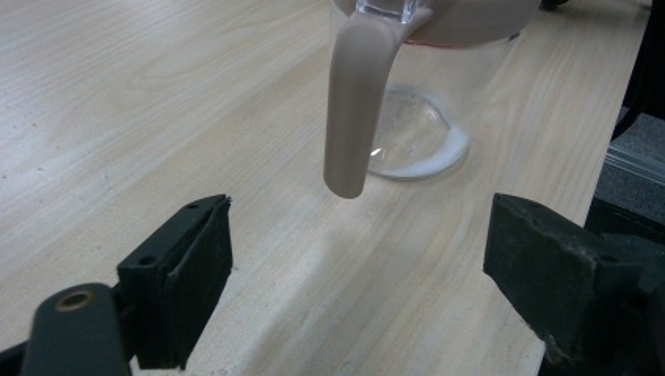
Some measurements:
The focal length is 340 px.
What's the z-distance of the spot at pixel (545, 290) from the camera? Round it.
0.08 metres.
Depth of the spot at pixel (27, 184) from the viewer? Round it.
0.17 metres.
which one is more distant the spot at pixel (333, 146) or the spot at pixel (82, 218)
The spot at pixel (82, 218).
